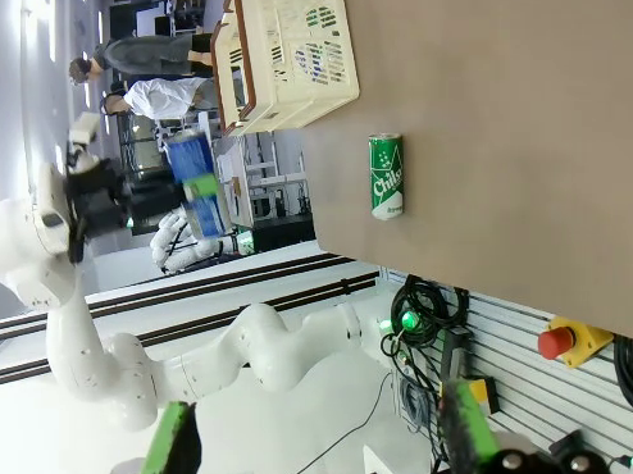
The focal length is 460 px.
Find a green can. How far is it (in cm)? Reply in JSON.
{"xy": [385, 176], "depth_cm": 71.1}
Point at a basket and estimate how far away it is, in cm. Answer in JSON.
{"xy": [294, 54], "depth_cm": 74.7}
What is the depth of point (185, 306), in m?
1.68
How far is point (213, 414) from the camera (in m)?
1.85
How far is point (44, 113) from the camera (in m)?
4.13
